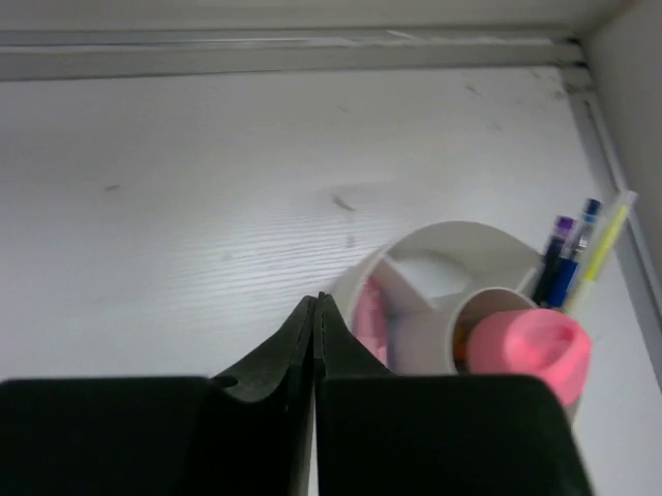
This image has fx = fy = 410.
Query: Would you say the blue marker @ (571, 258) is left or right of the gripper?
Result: My answer: right.
